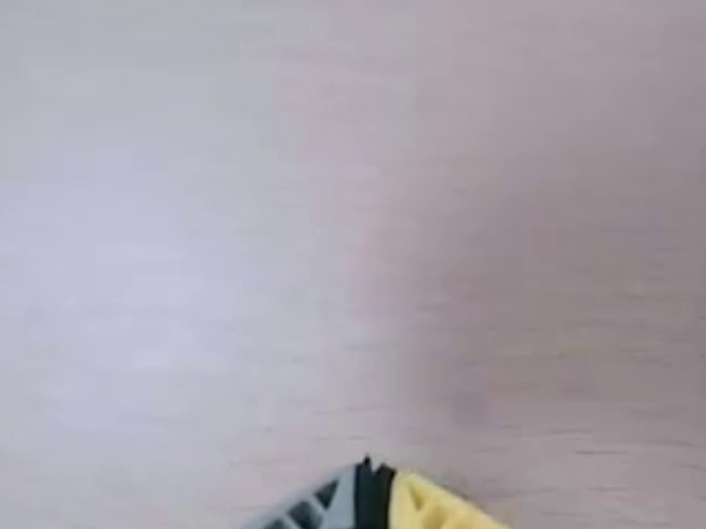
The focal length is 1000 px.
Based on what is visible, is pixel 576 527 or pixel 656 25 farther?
pixel 576 527

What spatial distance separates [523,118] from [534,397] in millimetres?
38

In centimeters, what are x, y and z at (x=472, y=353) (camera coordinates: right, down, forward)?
(1.6, 1.2, 13.3)

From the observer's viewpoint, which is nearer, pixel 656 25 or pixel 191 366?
pixel 656 25

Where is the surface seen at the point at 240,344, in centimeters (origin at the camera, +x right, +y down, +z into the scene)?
(-1.5, 1.1, 13.7)

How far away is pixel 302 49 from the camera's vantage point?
0.405ft

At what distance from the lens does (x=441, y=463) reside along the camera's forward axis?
13.9cm

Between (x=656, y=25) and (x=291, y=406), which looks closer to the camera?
(x=656, y=25)

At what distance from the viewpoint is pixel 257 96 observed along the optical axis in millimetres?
126

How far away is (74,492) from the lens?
148 millimetres

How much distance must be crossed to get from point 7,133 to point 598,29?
74 millimetres

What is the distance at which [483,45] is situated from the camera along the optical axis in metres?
0.121

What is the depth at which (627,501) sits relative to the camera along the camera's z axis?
137mm

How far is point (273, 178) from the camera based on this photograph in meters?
0.129

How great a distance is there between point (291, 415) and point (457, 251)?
3.3cm

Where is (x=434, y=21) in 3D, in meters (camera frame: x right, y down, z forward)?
(0.010, -0.028, 0.121)

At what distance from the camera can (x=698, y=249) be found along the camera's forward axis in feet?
0.410

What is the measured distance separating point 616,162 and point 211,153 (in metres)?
0.050

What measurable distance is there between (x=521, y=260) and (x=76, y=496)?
73 millimetres

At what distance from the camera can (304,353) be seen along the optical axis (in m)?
0.136
